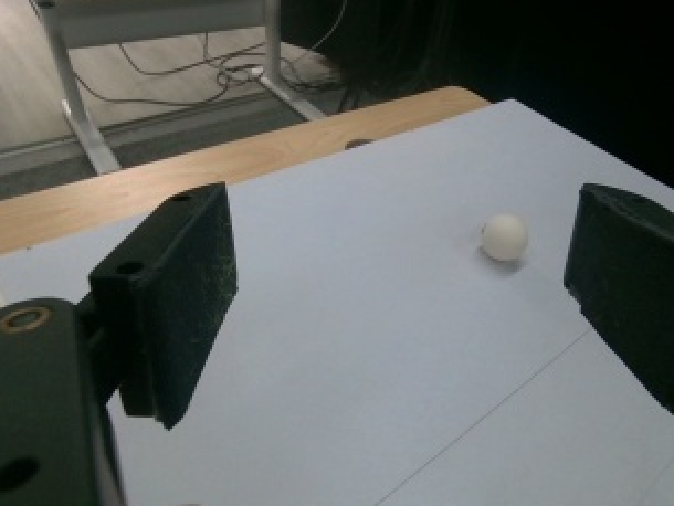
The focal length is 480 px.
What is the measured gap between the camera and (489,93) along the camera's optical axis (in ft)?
5.226

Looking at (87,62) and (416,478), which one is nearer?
(416,478)

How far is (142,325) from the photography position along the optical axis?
7.6cm

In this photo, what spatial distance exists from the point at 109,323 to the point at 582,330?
367 millimetres

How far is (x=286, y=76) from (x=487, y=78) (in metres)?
1.012

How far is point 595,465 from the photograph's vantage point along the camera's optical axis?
281mm

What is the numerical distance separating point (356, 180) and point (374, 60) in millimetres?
1624

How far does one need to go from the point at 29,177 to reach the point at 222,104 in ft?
2.516

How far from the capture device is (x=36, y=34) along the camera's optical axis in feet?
7.566

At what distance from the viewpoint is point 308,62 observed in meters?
2.395

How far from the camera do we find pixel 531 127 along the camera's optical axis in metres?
0.609

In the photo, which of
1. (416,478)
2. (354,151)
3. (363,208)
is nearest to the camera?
(416,478)

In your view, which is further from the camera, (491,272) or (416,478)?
(491,272)

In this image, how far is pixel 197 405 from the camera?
289mm

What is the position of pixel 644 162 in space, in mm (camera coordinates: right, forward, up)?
(795, 1182, 235)

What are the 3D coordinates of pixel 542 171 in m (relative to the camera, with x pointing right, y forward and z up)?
(0.236, 0.533, 0.094)

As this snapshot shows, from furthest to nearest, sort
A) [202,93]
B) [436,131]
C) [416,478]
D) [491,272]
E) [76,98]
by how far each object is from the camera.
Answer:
[202,93] → [76,98] → [436,131] → [491,272] → [416,478]

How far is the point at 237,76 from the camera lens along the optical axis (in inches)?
86.71

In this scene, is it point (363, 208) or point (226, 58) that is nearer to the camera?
point (363, 208)

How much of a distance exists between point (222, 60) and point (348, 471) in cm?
234.1

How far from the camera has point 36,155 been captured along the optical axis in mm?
1602

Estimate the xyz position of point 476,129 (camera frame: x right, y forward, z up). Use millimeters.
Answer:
(174, 588, 155)

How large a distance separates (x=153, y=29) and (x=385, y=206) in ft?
5.128
